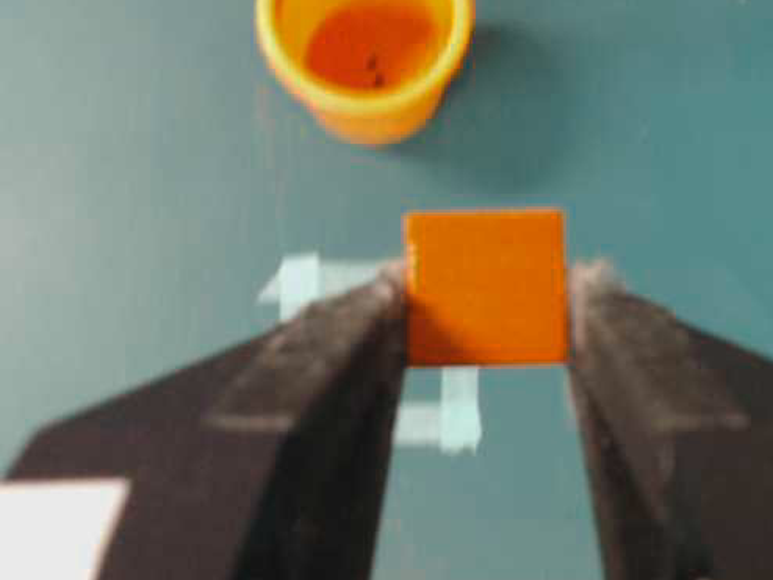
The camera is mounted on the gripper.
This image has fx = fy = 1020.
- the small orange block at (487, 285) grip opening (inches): 1.0
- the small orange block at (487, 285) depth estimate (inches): 6.1
